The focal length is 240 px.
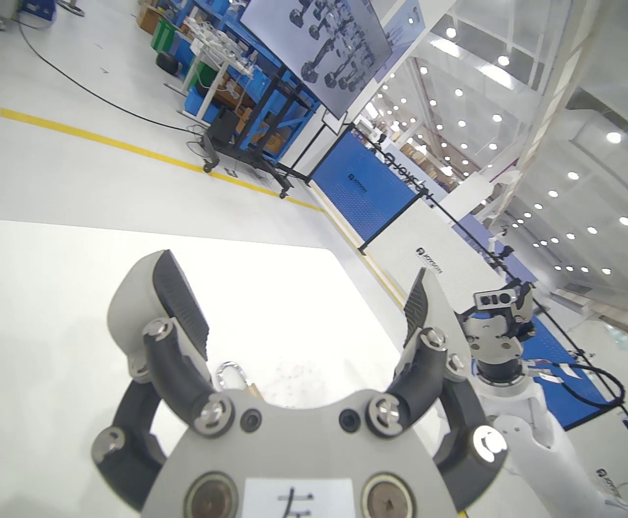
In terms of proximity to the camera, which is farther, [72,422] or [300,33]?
[300,33]

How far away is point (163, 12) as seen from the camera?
4.20 m

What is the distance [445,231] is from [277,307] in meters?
3.06

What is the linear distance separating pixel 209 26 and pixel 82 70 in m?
1.37

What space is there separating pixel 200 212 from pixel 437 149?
7.21 metres

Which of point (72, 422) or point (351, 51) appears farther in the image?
point (351, 51)

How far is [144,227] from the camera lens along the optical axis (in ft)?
4.08

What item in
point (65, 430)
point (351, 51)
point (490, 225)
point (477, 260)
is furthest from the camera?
point (490, 225)

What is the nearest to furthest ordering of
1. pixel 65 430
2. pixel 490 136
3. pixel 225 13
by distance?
pixel 65 430
pixel 225 13
pixel 490 136

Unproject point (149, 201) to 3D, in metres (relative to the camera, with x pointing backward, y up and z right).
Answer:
(-1.385, 0.350, -0.943)

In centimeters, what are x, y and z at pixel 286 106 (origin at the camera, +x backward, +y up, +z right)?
(-224.7, 149.0, -18.0)

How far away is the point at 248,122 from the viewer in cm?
220.6

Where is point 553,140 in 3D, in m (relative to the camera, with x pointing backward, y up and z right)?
(-4.182, 2.353, 4.904)

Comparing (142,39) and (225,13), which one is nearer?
(225,13)

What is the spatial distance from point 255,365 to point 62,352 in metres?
0.22

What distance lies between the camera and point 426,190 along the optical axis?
9.842 ft

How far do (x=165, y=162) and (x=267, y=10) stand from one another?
4.085ft

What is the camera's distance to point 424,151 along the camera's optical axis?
6.70m

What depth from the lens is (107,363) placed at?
0.750 feet

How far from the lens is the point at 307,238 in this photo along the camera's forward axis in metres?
2.56

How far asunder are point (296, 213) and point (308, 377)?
2512 mm

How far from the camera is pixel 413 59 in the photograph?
18.303 feet

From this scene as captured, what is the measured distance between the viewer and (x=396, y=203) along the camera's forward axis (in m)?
3.24
